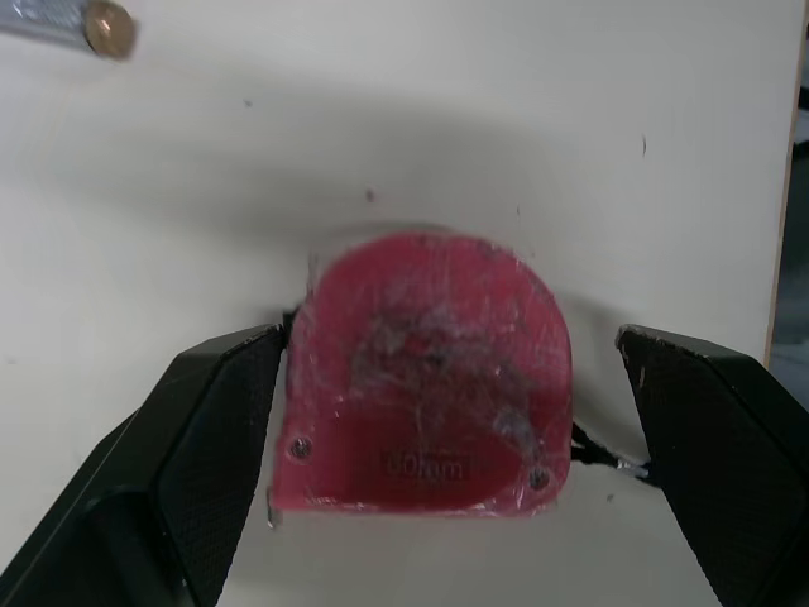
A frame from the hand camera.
the red tape measure span across (cm): 5.2
